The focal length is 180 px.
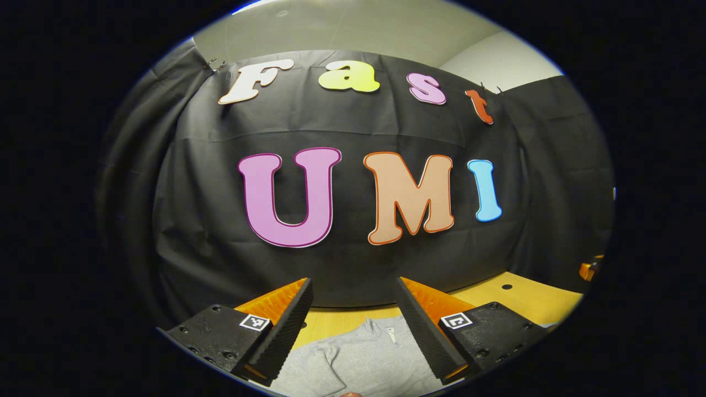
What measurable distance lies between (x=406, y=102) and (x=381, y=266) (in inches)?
28.86

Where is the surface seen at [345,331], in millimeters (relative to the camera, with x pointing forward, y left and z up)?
(439, 26, -490)

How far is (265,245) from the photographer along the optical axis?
500 mm

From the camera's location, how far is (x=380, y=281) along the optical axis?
575 millimetres

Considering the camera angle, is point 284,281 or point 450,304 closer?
point 450,304

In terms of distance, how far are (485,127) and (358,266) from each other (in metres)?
1.021

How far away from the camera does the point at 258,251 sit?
497mm

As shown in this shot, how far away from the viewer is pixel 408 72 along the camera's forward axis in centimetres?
62.4

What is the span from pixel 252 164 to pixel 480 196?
3.005 feet

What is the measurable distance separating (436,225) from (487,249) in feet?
1.145

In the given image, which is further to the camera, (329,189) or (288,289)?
(329,189)

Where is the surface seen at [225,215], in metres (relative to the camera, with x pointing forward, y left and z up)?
(0.472, 0.418, -0.050)

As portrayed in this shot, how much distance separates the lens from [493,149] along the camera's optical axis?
0.688 metres

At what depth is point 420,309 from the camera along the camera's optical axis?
87 mm

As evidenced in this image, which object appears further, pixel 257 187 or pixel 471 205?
pixel 471 205

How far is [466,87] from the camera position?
2.261ft

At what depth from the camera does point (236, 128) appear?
0.481 metres
